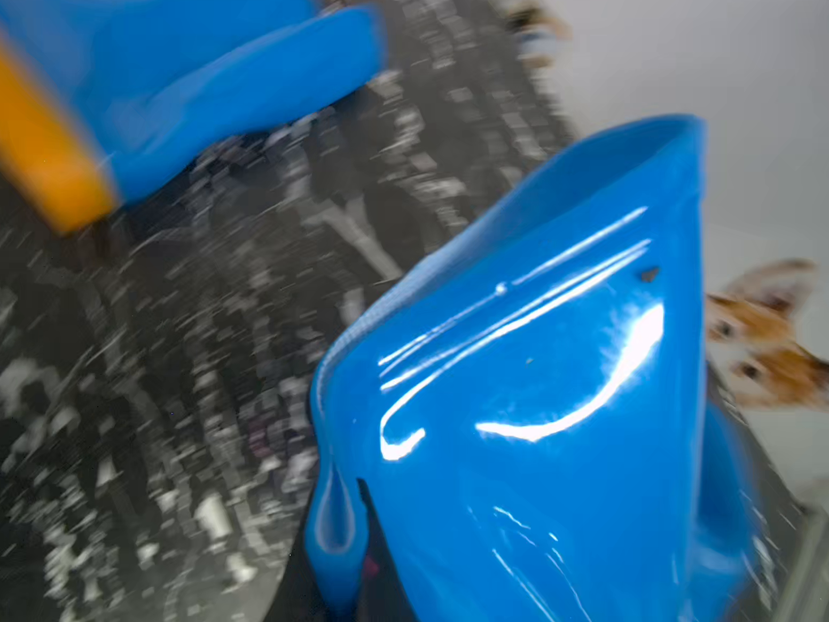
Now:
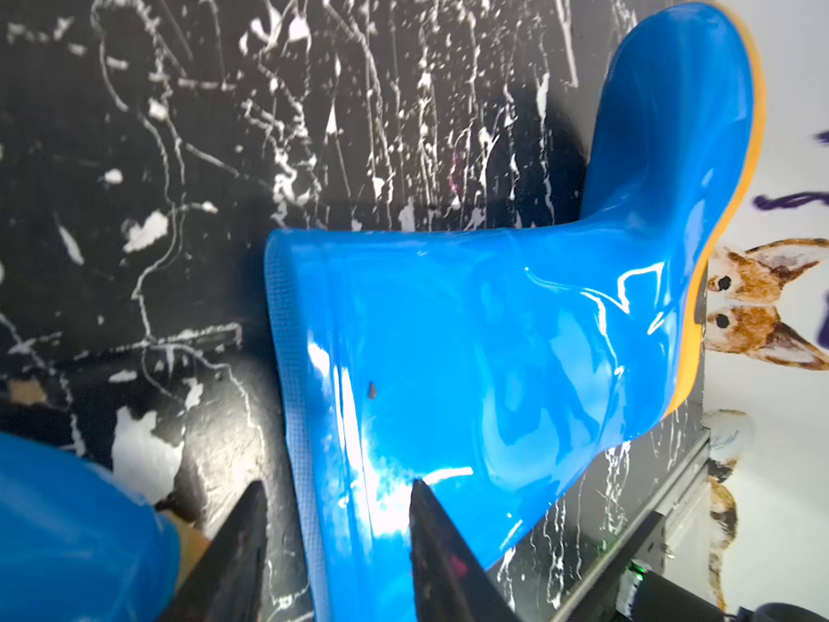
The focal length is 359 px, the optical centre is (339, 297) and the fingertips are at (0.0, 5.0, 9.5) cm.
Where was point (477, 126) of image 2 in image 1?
[276, 382]
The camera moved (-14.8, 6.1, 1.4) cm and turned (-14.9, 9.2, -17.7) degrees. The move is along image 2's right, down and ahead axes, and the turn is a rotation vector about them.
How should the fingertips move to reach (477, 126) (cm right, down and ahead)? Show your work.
In image 1: (276, 382)
Lens distortion: small
With the camera's turn undone = (276, 382) rotated by (14.9, -9.2, 17.7) degrees = (207, 257)
Disparity in x = 207 − 477 = -270 px
Pixels from centre = 207 − 339 = -132 px
Depth = (focal length × move right − pixels from centre × move ahead) ÷ disparity = (359 × (-14.8) − (-132) × 1.4) ÷ (-270) = (-5313.2 − (-184.8)) ÷ (-270) = -5128.4 ÷ (-270) = 19.0 cm
Right of the camera ≈ 7.3 cm
Down from the camera ≈ -8.5 cm
Offset = (right, down, depth) − fingertips = (7.3, -8.5, 19.0) − (0.0, 5.0, 9.5) = (7.3, -13.5, 9.5) cm
Is that point where the fingertips would close? no
